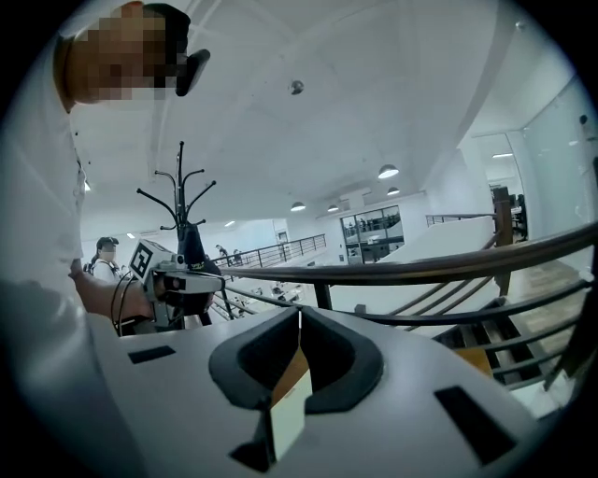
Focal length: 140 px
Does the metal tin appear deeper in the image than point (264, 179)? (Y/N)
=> no metal tin visible
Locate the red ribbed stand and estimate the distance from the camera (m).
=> not found
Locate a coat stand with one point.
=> (182, 201)
